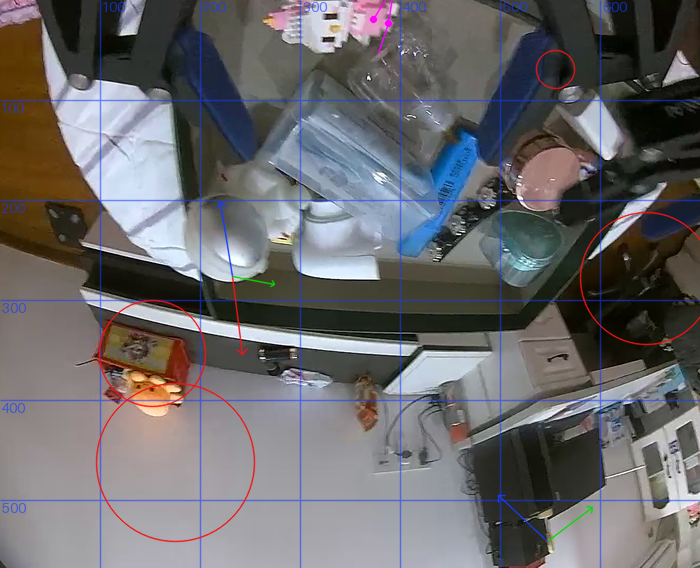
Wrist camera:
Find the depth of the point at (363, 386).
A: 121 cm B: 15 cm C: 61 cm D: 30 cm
A
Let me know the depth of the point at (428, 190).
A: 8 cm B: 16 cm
B
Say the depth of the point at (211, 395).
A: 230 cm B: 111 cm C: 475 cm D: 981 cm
B
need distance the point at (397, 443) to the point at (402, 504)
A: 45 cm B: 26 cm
B
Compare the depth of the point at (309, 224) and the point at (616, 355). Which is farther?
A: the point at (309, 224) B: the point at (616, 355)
B
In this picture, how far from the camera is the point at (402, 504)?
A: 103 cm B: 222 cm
A
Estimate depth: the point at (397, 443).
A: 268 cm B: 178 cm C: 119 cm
C
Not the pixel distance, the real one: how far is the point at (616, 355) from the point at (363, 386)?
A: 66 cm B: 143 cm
B
